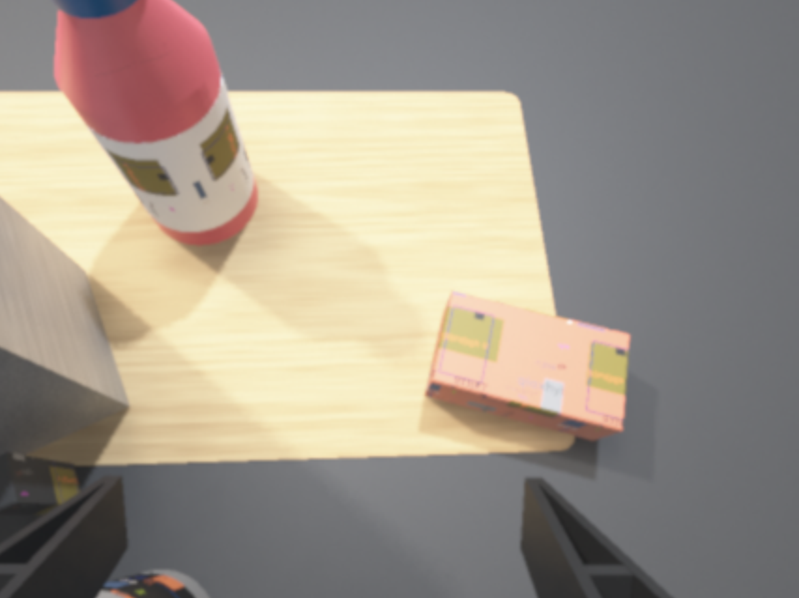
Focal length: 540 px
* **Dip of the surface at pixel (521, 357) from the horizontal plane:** 0°
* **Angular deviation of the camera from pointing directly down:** 21°
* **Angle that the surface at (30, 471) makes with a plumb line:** 0°
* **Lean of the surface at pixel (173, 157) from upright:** 0°
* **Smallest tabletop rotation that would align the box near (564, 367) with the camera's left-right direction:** 14°
